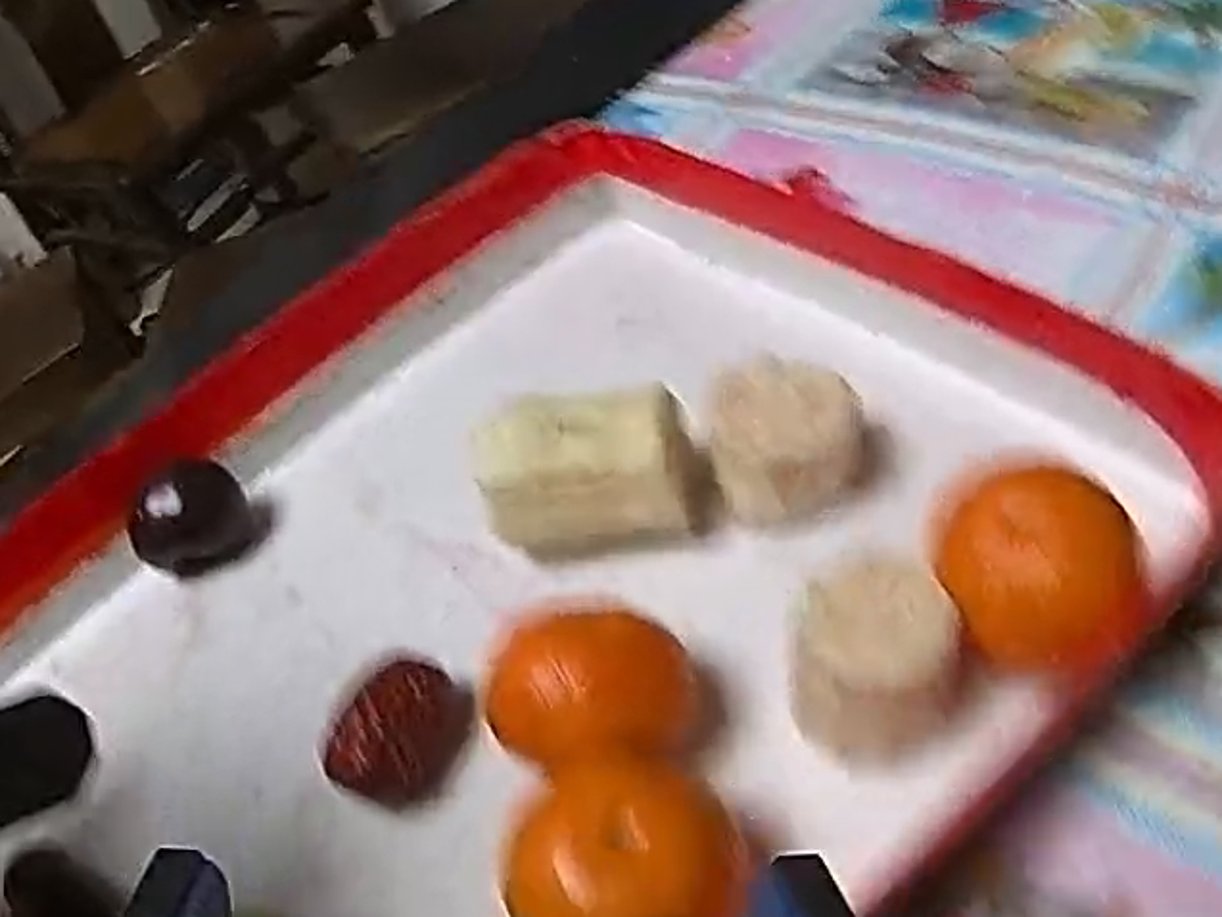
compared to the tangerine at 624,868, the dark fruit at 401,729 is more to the left in this shot.
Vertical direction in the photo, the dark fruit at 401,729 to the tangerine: down.
